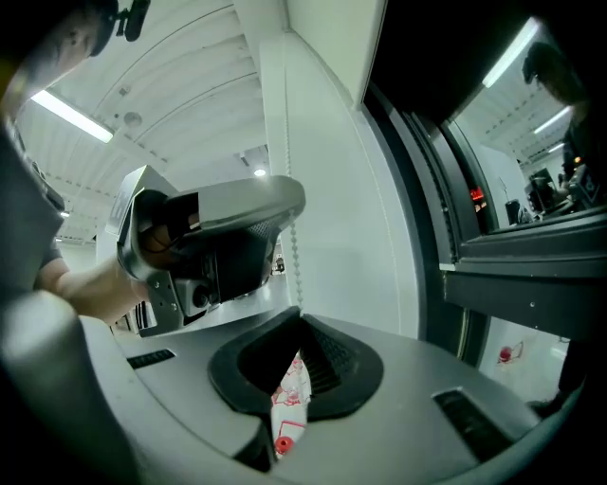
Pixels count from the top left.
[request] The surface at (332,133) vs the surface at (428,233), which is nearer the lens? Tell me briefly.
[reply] The surface at (428,233), it seems.
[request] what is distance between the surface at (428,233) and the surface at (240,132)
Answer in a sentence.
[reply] I get 2.068 metres.
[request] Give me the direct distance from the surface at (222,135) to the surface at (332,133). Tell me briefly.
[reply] Roughly 1.923 metres in a straight line.
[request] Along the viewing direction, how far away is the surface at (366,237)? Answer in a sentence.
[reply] It's about 0.249 metres away.
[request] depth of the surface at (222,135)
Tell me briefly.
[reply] Depth: 1.440 metres.
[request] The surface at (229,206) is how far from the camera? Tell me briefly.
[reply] Around 0.086 metres.
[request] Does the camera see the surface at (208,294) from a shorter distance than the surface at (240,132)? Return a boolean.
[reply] True
